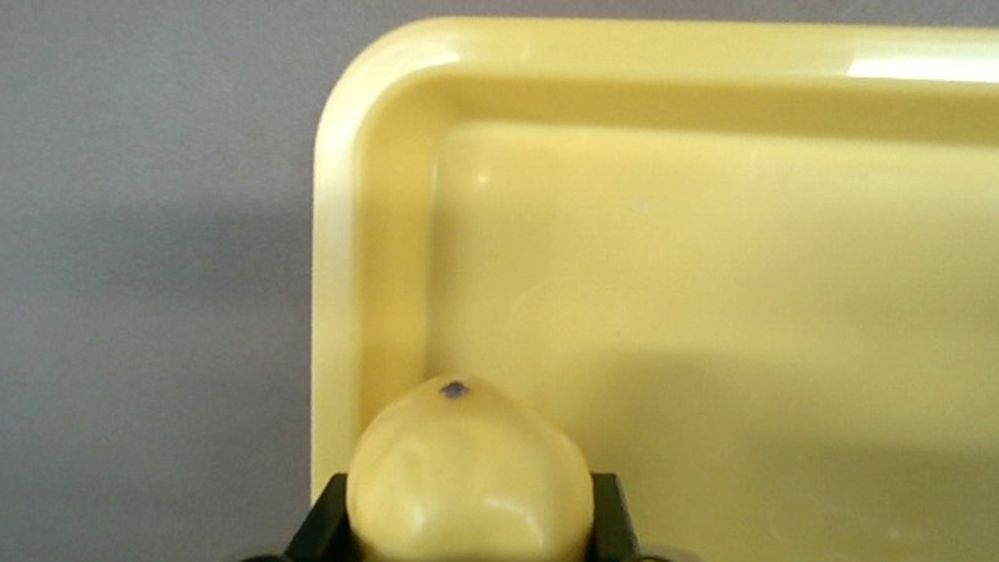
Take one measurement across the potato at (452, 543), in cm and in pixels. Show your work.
Real span ≈ 4.4 cm
Endpoints: (352, 540), (586, 548)
Apparent span = sqrt((586 - 352)^2 + (548 - 540)^2) = 234 px
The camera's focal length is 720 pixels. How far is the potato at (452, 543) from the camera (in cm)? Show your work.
Depth = focal length * real span / apparent span = 720 * 4.4 / 234 = 13.5 cm
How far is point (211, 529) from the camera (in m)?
0.257
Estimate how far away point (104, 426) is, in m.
0.262
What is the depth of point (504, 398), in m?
0.151
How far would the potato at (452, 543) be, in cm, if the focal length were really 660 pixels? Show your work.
Depth = focal length * real span / apparent span = 660 * 4.4 / 234 = 12.4 cm
